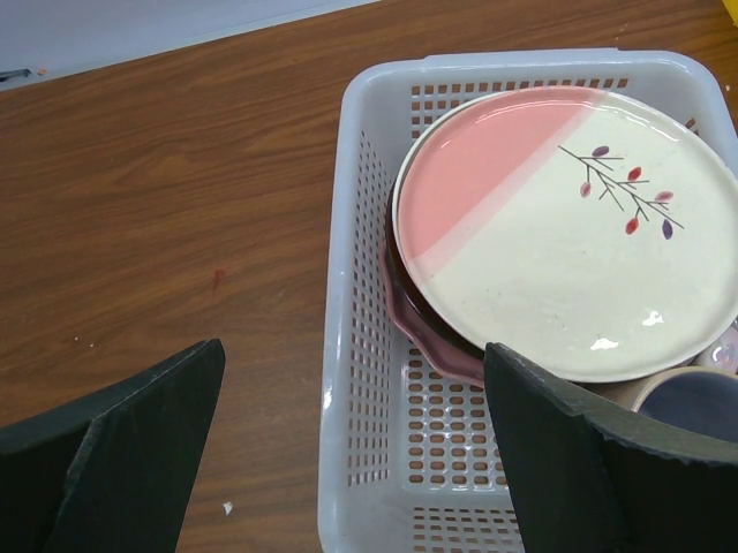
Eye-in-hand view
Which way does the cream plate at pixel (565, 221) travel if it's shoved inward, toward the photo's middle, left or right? left
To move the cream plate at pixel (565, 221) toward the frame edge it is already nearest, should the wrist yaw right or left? left
